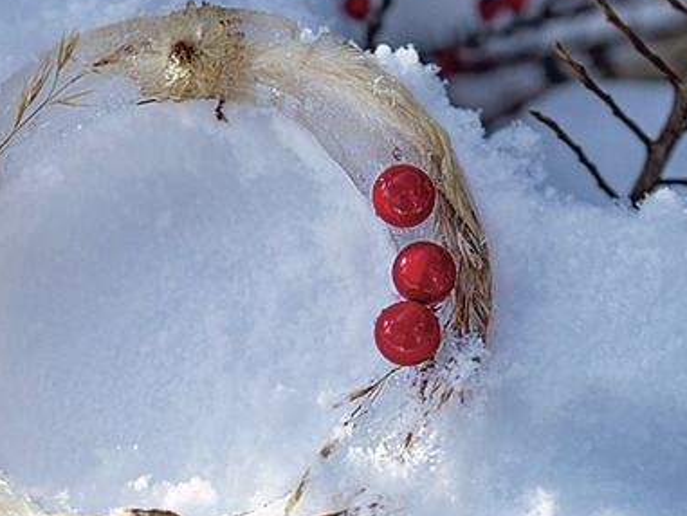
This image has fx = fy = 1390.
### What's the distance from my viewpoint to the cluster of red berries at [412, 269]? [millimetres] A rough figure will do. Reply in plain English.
341 mm.

